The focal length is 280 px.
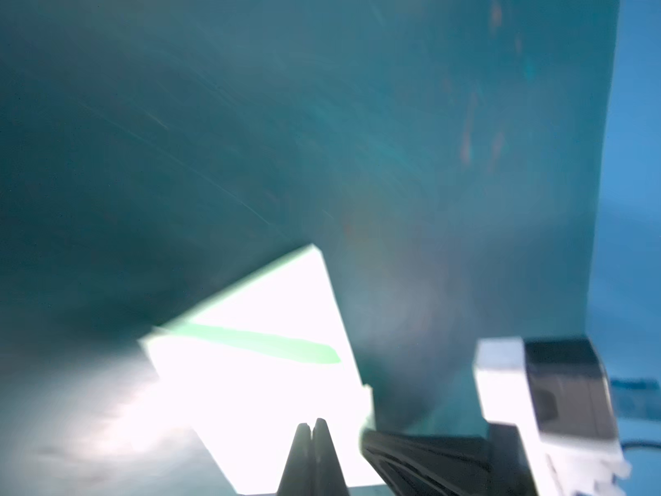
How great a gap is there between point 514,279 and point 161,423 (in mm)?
344

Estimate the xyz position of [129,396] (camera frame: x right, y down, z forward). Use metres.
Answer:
(-0.091, 0.063, 0.116)

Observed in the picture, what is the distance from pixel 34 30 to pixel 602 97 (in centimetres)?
56.0

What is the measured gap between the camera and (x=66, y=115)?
0.322 ft

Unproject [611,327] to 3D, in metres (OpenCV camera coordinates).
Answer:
(0.435, 0.115, 0.457)

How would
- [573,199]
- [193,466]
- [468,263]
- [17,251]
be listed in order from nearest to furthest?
[17,251] < [193,466] < [468,263] < [573,199]

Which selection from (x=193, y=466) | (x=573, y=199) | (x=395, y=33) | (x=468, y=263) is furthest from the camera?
(x=573, y=199)

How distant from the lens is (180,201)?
12.2 cm

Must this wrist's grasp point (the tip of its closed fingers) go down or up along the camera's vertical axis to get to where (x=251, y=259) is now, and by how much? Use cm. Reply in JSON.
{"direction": "up", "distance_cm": 4.9}

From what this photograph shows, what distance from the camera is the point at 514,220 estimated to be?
30.2cm

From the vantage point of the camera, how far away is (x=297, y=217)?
0.515 feet

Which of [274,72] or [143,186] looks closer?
[143,186]

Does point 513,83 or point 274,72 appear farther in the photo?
point 513,83

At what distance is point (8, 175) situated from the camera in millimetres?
90

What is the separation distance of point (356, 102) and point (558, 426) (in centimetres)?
17.9

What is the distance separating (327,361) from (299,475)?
0.12m

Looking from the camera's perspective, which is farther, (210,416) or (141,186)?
(210,416)

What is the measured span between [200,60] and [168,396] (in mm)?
146

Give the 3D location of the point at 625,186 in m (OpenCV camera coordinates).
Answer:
(0.407, -0.079, 0.420)

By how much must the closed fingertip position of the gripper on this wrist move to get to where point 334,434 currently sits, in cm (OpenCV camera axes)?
(1.0, 6.6, 9.8)

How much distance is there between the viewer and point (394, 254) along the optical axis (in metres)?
0.20

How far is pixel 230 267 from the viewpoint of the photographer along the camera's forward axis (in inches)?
5.41

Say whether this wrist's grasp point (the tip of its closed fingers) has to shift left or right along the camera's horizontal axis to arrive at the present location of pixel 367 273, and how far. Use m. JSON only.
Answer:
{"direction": "right", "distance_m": 0.032}

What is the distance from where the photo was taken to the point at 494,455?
0.568 feet

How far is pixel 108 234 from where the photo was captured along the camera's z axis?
0.11 meters

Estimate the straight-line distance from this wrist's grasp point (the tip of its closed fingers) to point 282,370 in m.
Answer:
0.07

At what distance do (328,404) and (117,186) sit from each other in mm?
167
